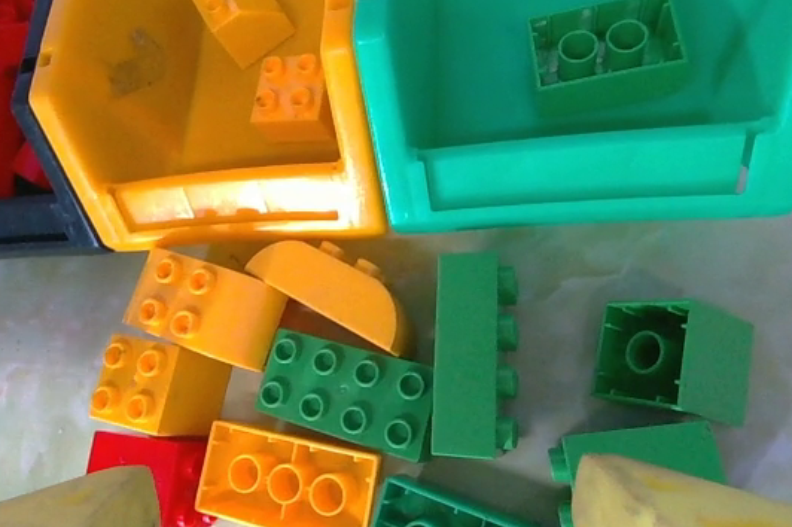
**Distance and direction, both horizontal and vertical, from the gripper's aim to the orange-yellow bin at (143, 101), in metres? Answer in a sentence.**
Aligning the claw with the orange-yellow bin in the gripper's own frame takes 0.092 m left and 0.031 m up.

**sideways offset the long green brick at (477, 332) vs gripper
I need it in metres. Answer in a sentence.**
The side offset from the fingertips to the long green brick at (477, 332) works out to 0.036 m right.

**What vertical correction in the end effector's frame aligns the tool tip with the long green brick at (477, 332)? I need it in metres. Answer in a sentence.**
The up/down offset of the long green brick at (477, 332) from the tool axis, in the gripper's frame, is 0.023 m down.

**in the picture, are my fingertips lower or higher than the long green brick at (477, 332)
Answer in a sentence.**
The fingertips are lower in the picture.

